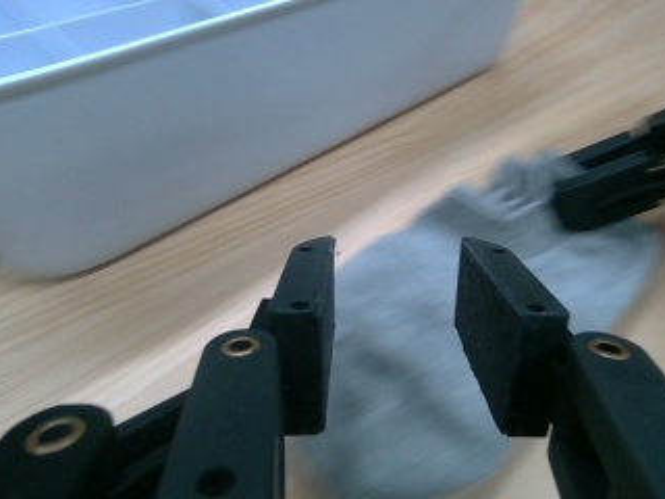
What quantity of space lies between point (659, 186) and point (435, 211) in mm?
81

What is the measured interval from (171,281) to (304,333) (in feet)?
0.367

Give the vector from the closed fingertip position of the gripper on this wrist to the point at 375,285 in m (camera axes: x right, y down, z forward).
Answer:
(0.001, 0.006, 0.050)

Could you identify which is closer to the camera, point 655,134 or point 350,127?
point 655,134

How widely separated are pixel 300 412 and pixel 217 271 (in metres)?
0.106

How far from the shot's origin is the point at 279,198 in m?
0.202

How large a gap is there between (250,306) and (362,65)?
113mm

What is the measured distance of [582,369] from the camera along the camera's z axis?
0.206 feet

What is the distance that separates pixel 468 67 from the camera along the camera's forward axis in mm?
257

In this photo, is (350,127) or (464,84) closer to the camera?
(350,127)

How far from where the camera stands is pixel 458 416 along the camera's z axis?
0.392 ft

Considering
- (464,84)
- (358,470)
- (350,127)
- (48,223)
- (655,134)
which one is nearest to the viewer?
(358,470)

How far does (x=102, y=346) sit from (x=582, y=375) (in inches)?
5.77

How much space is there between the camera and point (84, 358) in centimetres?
15.2

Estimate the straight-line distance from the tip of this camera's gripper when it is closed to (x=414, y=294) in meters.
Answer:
0.052

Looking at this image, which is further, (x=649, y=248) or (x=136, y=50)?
(x=649, y=248)

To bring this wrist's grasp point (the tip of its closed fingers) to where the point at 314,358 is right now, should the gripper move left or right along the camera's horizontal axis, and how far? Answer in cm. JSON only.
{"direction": "left", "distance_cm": 1.8}

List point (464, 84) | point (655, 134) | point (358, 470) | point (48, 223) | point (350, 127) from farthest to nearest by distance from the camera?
point (464, 84)
point (350, 127)
point (655, 134)
point (48, 223)
point (358, 470)

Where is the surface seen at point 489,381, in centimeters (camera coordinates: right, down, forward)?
(3.0, 2.5, 8.4)

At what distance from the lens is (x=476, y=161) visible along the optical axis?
0.222 m

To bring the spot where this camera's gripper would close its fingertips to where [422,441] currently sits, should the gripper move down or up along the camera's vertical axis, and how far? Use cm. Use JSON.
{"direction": "down", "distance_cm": 4.5}

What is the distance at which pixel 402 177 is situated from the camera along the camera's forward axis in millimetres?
212

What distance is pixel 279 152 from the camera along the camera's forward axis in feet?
0.645

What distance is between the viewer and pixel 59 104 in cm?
12.5

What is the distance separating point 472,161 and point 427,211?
5.2cm

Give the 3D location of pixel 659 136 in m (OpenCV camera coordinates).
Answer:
(0.133, -0.046, 0.175)

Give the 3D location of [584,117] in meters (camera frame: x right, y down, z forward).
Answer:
(0.144, -0.075, 0.250)
